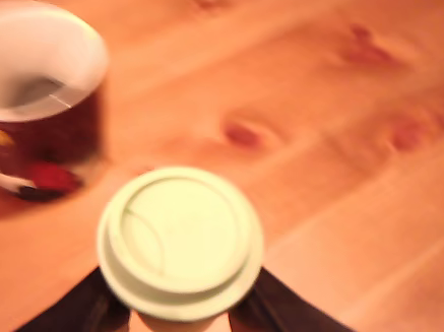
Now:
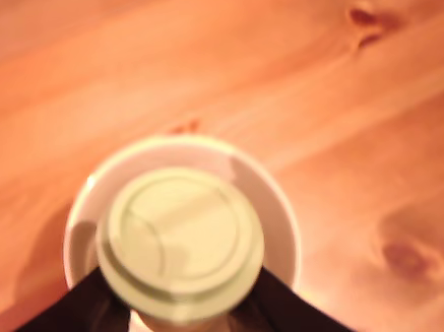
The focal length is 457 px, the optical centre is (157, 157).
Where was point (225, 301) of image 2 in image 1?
moved
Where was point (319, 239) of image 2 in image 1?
[174, 129]
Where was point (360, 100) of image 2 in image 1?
[204, 47]
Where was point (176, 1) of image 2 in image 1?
[66, 7]
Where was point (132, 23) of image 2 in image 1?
hidden
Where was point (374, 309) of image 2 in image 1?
[218, 168]
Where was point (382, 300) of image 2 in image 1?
[225, 162]
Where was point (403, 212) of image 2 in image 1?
[240, 108]
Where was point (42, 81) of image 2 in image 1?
out of view
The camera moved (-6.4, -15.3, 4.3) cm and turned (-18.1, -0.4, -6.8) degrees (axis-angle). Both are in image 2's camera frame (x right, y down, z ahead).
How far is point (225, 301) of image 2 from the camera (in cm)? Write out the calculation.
Same point in image 1: it moved, so can't triangulate
Depth ~ 9.7 cm
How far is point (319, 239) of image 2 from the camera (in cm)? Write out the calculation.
Same point in image 1: (174, 129)
Lens distortion: small
Corrected for the turn = (174, 129) rotated by (18.1, 0.4, 6.8) degrees = (191, -21)
Disparity in y = -21 - 239 = -260 px
Pixels from centre = -21 - 157 = -178 px
Depth = (focal length * move down - pixels from centre * move ahead) / disparity = (457 * (-15.3) - (-178) * 4.3) / (-260) = (-6992.1 - (-765.4)) / (-260) = -6226.7 / (-260) = 23.9 cm
